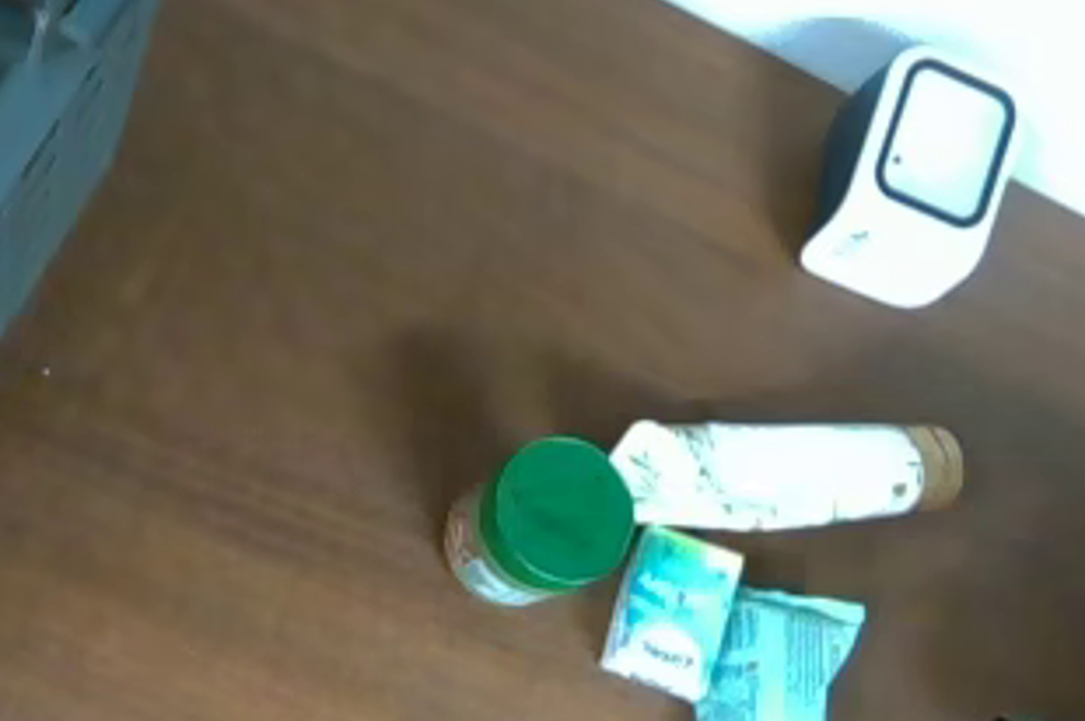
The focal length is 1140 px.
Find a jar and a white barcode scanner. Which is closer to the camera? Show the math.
Jar: at (540, 523), depth ≈ 50.2 cm
White barcode scanner: at (922, 141), depth ≈ 64.2 cm
Comparison: 50.2 < 64.2
Closer to the camera: jar
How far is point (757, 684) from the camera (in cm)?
55.0
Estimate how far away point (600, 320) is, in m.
0.637
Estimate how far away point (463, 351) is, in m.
0.609
